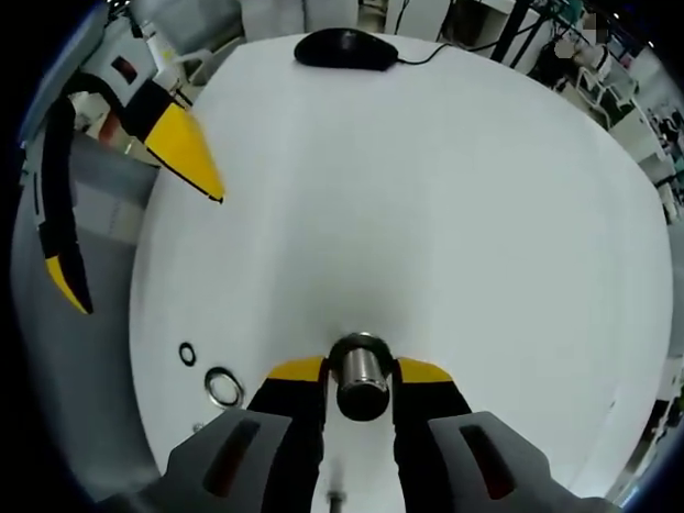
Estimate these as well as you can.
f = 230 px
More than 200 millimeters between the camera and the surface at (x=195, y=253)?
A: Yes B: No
B
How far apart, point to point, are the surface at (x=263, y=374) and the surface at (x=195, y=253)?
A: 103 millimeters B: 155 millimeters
A
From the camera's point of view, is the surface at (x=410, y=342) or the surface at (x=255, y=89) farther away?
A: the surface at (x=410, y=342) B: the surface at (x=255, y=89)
B
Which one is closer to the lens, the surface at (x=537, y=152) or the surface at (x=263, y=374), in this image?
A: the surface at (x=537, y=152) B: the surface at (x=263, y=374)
B
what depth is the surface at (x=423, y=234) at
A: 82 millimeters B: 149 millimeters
B
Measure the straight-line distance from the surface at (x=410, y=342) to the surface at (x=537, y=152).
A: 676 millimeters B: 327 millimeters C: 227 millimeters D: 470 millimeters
C
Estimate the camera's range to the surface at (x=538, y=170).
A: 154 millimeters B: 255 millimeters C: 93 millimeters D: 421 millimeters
A
